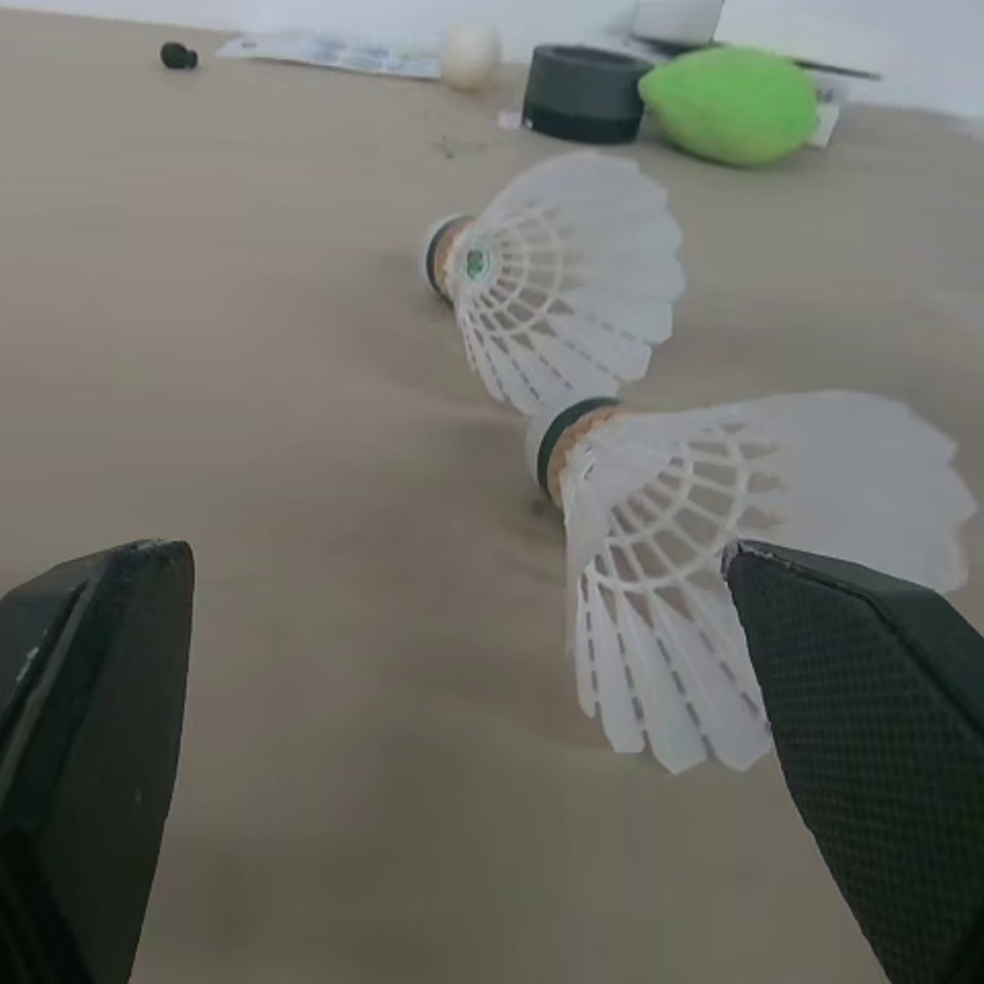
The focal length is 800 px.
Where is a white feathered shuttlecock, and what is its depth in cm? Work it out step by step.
Location: (562, 281)
Edges: (465, 339), (676, 225)
Size in the image = sqrt((676 - 465)**2 + (339 - 225)**2) = 240 px
Real size ~ 5.8 cm
Distance = focal length * real size / size in the image = 800 * 5.8 / 240 = 19.3 cm
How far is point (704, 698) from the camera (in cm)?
12.1
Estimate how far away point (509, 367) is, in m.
0.20
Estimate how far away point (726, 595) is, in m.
0.13
